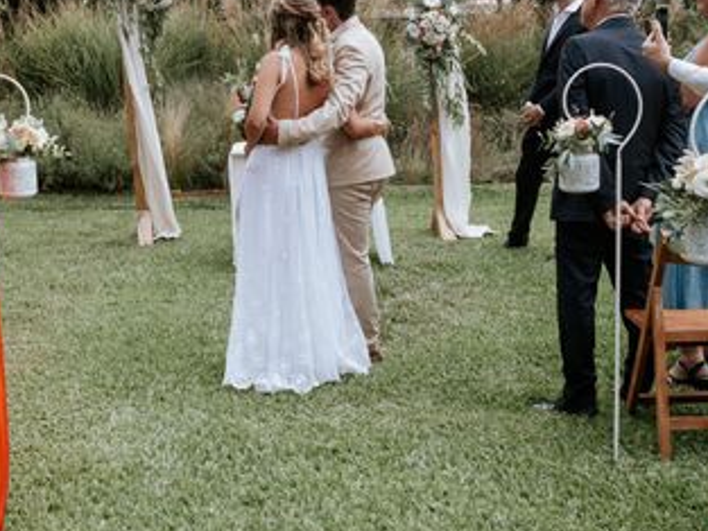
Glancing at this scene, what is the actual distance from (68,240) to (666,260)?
23.0 ft

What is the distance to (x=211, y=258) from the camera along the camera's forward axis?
31.7 ft

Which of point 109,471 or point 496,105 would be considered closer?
point 109,471

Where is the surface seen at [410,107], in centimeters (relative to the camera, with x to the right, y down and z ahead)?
(75, -211, 1429)

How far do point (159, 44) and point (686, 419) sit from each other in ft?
35.9

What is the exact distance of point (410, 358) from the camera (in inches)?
259

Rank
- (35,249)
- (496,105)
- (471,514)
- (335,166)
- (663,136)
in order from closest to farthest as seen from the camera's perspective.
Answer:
(471,514)
(663,136)
(335,166)
(35,249)
(496,105)

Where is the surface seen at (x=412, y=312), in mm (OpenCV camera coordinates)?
(416, 333, 7780)

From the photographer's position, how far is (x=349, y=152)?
628 cm

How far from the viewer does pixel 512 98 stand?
15572 mm

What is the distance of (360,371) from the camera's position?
20.6 ft

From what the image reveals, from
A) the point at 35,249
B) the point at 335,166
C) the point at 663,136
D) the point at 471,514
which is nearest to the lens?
the point at 471,514

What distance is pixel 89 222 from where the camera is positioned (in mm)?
11673

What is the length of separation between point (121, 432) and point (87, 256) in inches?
187

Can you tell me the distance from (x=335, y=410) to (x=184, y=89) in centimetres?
933

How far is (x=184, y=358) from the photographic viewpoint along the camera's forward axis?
660 cm

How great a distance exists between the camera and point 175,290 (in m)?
8.42

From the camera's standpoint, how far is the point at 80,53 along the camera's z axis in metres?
15.0

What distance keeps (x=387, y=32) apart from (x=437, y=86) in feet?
12.1

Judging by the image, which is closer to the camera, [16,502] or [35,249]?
[16,502]

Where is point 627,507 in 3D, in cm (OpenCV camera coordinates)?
(108, 96, 443)

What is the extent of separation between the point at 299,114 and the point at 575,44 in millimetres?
1515

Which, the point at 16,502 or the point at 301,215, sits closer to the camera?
the point at 16,502
